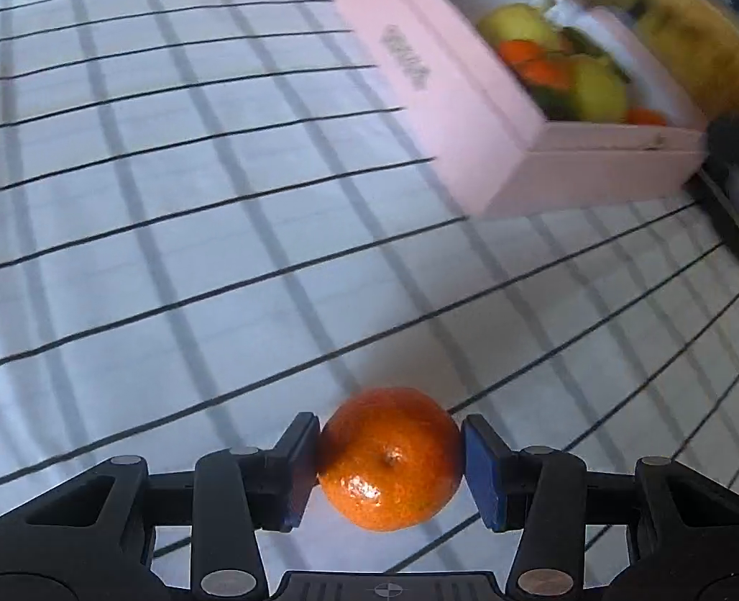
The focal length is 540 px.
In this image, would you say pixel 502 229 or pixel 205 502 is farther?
pixel 502 229

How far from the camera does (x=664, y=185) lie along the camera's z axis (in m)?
0.319

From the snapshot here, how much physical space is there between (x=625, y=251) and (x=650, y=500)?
24.7 centimetres

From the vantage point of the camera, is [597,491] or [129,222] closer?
[597,491]

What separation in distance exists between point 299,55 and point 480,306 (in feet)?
0.577

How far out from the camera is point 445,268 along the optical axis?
0.772 ft

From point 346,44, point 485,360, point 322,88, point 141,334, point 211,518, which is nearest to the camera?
point 211,518

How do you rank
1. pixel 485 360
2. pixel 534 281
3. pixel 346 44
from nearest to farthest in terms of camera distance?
pixel 485 360 → pixel 534 281 → pixel 346 44

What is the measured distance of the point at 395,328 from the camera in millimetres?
211

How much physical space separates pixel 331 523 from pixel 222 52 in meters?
0.241

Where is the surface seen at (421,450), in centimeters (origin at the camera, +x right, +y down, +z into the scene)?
(1.3, 3.7, 12.8)

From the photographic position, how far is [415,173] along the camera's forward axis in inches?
10.30

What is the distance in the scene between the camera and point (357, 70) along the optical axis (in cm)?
29.3

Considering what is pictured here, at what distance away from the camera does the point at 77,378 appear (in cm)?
15.9

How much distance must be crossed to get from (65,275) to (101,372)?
0.042 m

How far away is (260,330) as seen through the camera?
19.1 cm

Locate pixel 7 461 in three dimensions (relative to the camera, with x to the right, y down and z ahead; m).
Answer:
(-0.115, 0.051, 0.136)

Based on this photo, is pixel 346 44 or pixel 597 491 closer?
pixel 597 491

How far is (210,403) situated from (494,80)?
17.9 centimetres

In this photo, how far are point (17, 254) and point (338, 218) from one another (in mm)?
135

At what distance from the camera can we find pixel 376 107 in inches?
10.98

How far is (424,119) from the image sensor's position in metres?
0.272

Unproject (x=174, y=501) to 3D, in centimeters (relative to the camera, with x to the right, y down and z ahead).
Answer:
(-3.4, 3.5, 8.6)
